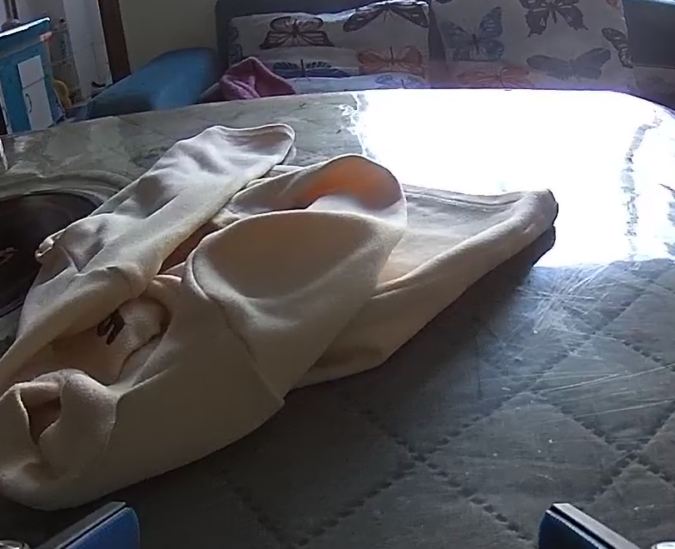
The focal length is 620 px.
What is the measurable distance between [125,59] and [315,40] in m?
0.77

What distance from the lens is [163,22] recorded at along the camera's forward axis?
2043 millimetres

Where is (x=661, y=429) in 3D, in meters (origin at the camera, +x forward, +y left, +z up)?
(0.209, -0.124, -0.056)

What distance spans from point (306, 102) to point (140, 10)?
1.73 metres

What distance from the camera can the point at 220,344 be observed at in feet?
0.67

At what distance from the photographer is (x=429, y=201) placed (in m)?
0.38

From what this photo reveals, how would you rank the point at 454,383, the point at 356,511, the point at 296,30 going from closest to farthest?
the point at 356,511 → the point at 454,383 → the point at 296,30

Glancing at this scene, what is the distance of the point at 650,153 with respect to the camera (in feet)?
1.54

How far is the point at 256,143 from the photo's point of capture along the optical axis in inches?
19.68

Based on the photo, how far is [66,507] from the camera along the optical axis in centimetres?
19.2

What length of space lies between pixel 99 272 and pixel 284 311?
0.311 ft

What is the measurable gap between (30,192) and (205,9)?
1.75 metres

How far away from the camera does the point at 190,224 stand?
30.6 cm

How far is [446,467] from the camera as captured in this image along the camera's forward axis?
0.20 meters

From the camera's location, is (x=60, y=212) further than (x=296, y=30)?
No

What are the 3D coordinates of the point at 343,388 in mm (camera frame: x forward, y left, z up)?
(243, -2, -45)

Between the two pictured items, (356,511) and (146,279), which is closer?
(356,511)

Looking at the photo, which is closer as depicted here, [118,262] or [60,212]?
[118,262]

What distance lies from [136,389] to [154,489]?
0.04 meters

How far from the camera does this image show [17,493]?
0.19 meters

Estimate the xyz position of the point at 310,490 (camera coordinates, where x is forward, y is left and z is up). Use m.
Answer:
(0.200, 0.009, -0.072)

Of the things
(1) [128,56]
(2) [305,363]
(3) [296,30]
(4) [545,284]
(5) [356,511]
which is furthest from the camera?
(1) [128,56]

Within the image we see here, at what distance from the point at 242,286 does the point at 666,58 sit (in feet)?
6.95
